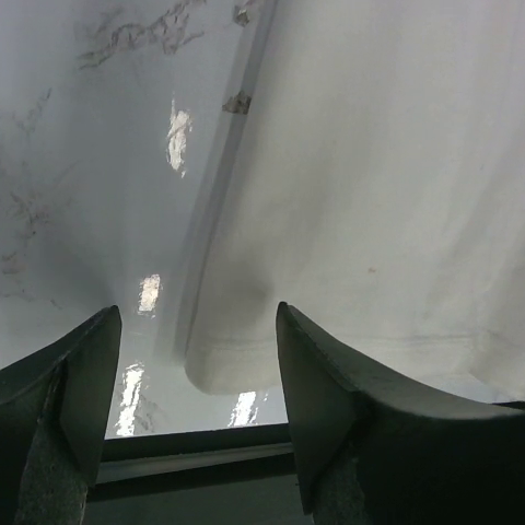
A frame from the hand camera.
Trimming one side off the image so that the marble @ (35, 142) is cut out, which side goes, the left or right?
Left.

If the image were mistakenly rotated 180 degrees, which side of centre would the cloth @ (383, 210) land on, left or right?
Left.

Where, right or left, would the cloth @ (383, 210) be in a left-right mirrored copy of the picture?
Left.

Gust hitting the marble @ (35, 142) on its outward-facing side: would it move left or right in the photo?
Right.

